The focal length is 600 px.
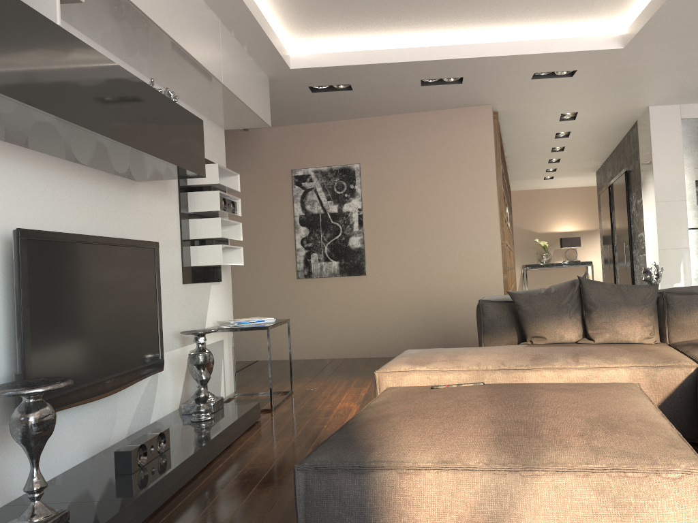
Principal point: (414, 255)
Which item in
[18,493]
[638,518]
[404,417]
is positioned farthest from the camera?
[18,493]

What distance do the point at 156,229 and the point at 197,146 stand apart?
641mm

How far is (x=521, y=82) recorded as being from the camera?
17.5ft

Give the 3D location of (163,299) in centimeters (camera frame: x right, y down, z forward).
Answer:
(-150, 27, 358)

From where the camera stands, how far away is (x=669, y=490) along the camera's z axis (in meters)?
1.41

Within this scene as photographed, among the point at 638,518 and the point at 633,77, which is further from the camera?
the point at 633,77

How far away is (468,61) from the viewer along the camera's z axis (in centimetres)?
472

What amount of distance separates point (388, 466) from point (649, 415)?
2.78ft

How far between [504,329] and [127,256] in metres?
2.11

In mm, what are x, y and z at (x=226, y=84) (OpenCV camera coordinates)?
(-1184, -1076, 3773)

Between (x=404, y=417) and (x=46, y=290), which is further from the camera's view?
(x=46, y=290)

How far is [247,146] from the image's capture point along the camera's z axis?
21.4 feet

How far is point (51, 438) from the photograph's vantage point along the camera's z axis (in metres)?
2.47

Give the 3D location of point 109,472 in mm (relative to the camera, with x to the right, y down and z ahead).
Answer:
(-1273, 903, 2495)

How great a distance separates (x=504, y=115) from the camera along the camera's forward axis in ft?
21.3

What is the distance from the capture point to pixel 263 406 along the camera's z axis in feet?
13.6

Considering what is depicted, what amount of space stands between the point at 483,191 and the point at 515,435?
4552 millimetres

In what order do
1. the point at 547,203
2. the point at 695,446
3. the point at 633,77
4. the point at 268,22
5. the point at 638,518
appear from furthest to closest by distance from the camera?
the point at 547,203 → the point at 633,77 → the point at 268,22 → the point at 695,446 → the point at 638,518

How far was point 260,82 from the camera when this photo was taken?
4568mm

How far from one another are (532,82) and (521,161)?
412 centimetres

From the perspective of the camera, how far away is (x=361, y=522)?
5.05 feet

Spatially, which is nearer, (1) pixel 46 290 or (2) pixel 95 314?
(1) pixel 46 290

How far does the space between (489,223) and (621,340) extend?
289cm
